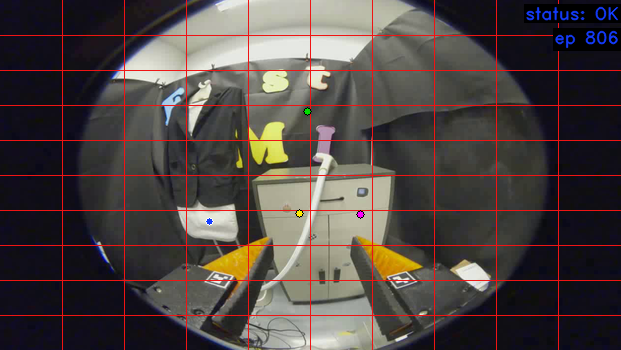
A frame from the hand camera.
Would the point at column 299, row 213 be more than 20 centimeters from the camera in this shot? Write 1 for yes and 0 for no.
1
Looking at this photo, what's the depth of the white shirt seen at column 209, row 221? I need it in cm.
About 54.3 centimeters.
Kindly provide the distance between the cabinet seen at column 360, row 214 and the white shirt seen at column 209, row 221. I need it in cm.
About 62.6 centimeters.
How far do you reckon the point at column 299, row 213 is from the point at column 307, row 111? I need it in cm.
About 82.6 centimeters.
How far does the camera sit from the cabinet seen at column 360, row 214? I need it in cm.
About 55.8 centimeters.
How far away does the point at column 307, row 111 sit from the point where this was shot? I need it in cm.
About 103.3 centimeters.
